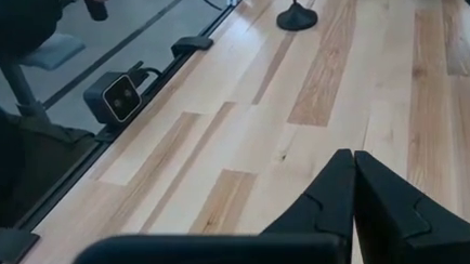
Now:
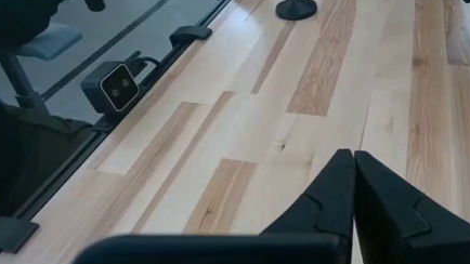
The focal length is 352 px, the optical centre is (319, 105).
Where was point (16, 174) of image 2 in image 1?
[18, 185]
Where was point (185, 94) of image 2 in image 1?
[187, 105]
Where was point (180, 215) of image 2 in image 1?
[181, 226]
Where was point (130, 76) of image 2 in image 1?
[132, 86]
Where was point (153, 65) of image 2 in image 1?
[155, 75]
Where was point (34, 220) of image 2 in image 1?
[34, 231]
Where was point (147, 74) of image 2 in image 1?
[149, 84]
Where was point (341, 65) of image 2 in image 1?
[342, 75]
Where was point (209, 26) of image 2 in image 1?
[211, 36]
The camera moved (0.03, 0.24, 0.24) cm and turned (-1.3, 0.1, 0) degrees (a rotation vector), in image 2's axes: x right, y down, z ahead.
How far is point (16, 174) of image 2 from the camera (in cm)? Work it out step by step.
In image 1: (18, 185)
Lens distortion: small
Without the rotation = (18, 185) rotated by (1.3, -0.1, 0) degrees = (18, 177)
Shift in y = 177 - 174 = 3 px, too small to triangulate
Estimated depth ~ 34.3 cm
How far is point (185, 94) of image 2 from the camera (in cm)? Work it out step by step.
In image 1: (187, 105)
Lens distortion: small
Without the rotation = (187, 105) rotated by (1.3, -0.1, 0) degrees = (186, 97)
Shift in y = 97 - 94 = 3 px, too small to triangulate
Estimated depth ~ 41.8 cm
